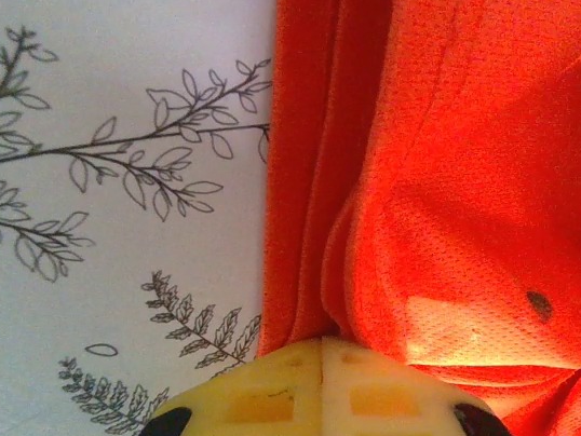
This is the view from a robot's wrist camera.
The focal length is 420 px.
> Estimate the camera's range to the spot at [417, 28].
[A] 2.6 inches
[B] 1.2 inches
A
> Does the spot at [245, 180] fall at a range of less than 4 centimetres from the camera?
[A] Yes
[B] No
B
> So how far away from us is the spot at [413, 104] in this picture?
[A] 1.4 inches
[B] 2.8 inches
B
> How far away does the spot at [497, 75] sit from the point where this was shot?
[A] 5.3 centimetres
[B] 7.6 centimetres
B
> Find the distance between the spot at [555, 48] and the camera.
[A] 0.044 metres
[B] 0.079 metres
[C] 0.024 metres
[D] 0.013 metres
B
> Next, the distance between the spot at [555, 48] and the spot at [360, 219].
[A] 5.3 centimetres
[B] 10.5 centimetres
A
